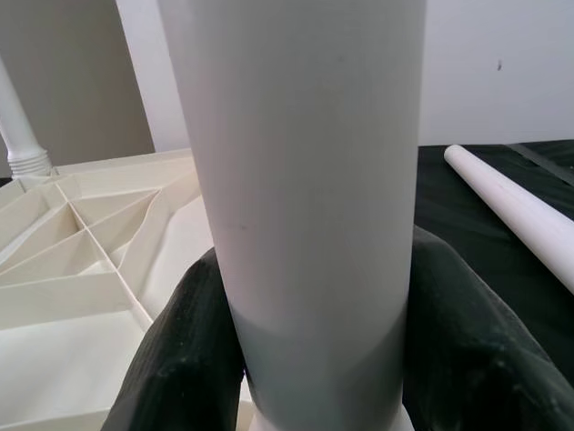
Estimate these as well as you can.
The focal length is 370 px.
1. Pixel (176, 218) vs pixel (484, 52), which is nearer the lens?
A) pixel (176, 218)
B) pixel (484, 52)
A)
2. Of pixel (155, 65) and pixel (331, 402), which is a longer way from the camera?
A) pixel (331, 402)
B) pixel (155, 65)
B)
3. How far away from the viewer does pixel (249, 150) sit?
A) 0.5 in
B) 2.1 in
C) 0.2 in
D) 1.0 in
B)
